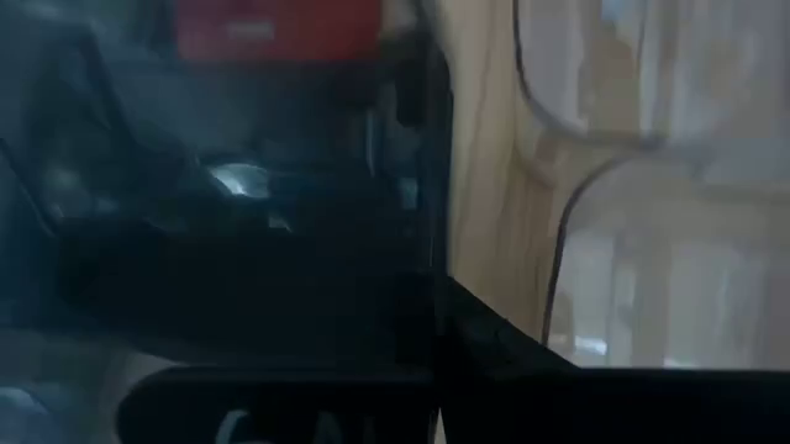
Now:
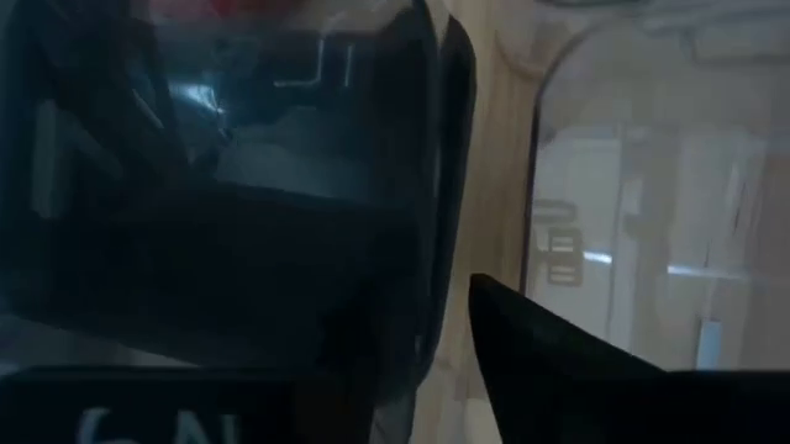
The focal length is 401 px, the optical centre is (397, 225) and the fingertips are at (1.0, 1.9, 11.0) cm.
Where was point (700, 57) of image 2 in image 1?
[708, 182]
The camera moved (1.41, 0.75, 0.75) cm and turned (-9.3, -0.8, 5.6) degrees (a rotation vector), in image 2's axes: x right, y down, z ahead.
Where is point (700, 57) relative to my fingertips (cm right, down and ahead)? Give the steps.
Match in image 1: (708, 182)
Lens distortion: small, but there's too little parallax to triangulate reliably
Depth by eye ~ 20.0 cm
Right of the camera ~ 15.3 cm
Down from the camera ~ -8.5 cm
Offset = (right, down, depth) - fingertips = (15.3, -8.5, 20.0) - (1.0, 1.9, 11.0) = (14.3, -10.4, 9.0) cm
Between the fingers? no
